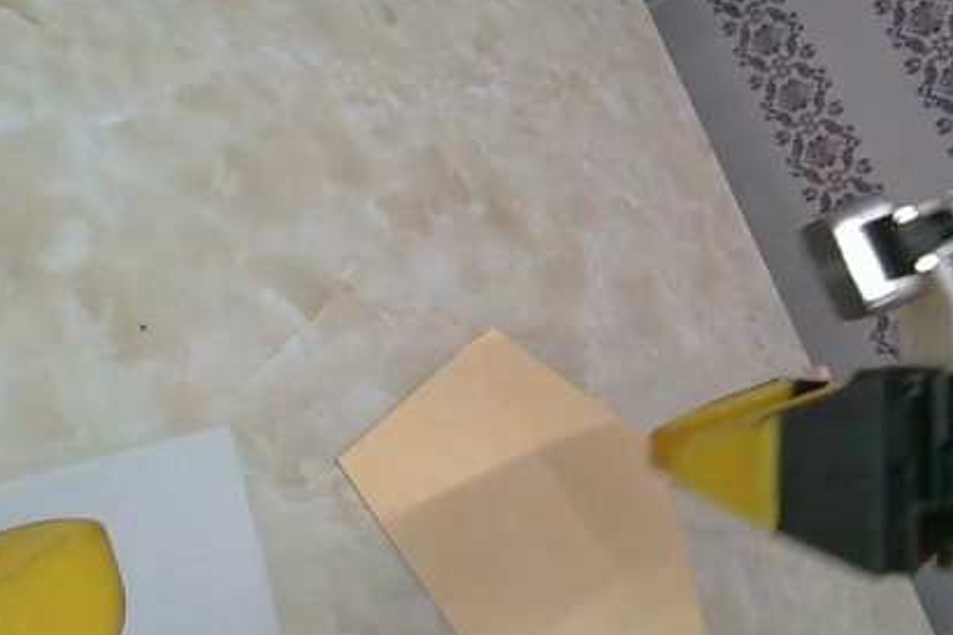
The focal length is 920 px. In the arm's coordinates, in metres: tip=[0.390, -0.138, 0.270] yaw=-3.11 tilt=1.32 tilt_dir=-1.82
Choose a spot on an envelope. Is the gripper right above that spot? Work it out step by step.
Envelope: pixel (519, 498)
Where the gripper would land: below the image
Error right in the image ~ 0.228 m
Error up in the image ~ 0.175 m
Image right, in the arm's axes = (cos(yaw), sin(yaw)) = (cos(-3.11), sin(-3.11)) = (-1.000, -0.032)
Image up, in the arm's axes = (-sin(yaw), cos(yaw)) = (0.032, -1.000)
Move = error right * image right + error up * image up = 0.228 * (-1.000, -0.032) + 0.175 * (0.032, -1.000) = (-0.222, -0.182) m
Target = tip + move = (0.390, -0.138) + (-0.222, -0.182) = (0.168, -0.320) m
Distance to move = sqrt((-0.222)**2 + (-0.182)**2) = 0.287 m
Lined up (within 0.02 m)? 0.287 >= 0.02, so no
